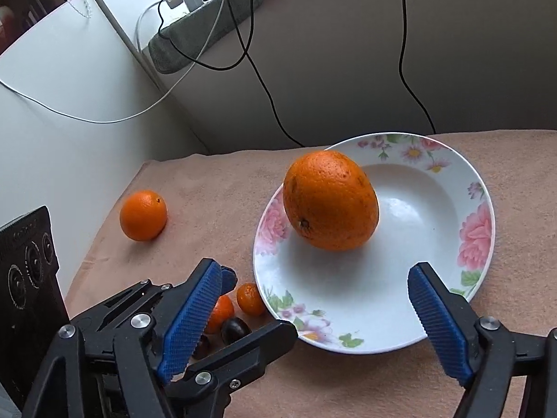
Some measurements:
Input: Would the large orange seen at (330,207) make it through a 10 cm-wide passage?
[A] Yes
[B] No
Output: A
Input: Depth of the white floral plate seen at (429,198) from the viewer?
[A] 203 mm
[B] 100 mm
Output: A
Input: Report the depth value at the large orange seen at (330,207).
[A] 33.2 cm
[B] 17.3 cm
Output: B
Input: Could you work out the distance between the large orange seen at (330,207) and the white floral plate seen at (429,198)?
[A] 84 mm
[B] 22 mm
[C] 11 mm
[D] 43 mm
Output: A
